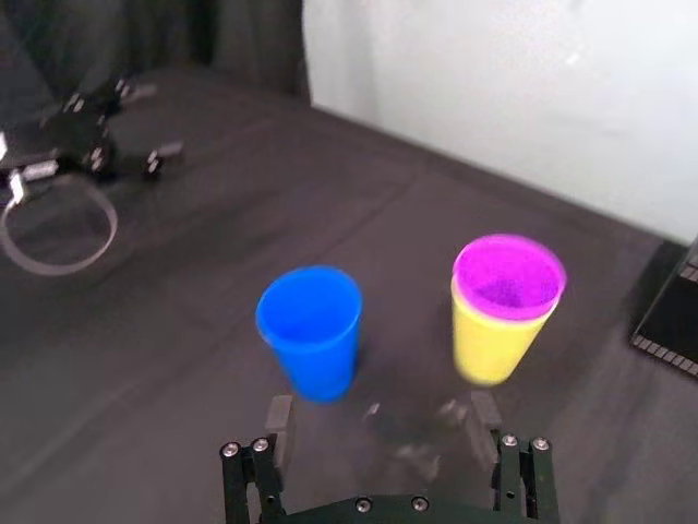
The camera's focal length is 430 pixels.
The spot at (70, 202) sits 19.8 in from the camera.
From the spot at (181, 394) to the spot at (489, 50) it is 26.6 in.
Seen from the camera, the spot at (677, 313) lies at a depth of 11.1 in.
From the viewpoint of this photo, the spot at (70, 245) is 17.7 in away.
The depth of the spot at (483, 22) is 26.3 in.
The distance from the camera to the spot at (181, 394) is 12.6 in.
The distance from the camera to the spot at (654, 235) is 16.0 in.
